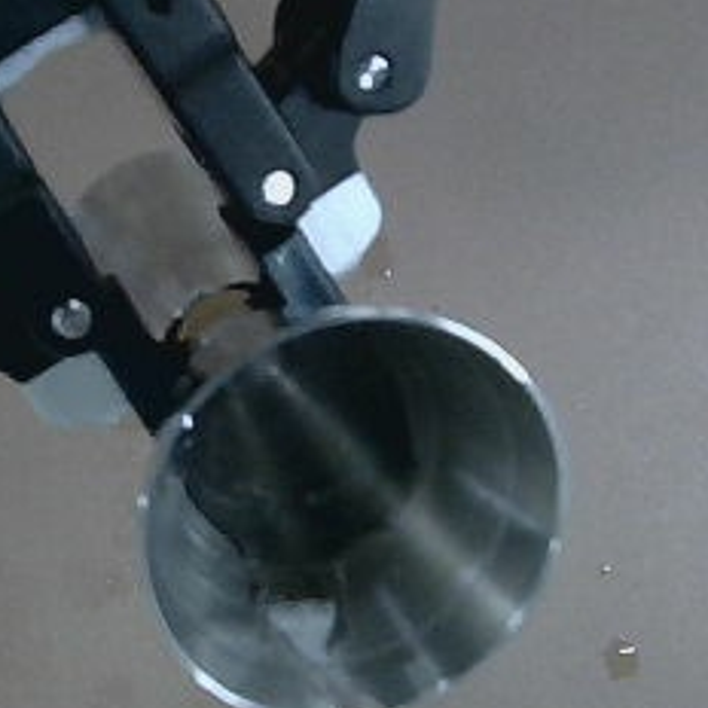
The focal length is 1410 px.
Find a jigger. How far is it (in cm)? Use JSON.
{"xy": [355, 489], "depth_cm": 17.8}
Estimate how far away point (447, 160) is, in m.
0.41
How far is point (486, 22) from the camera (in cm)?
40.8
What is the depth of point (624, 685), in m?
0.43
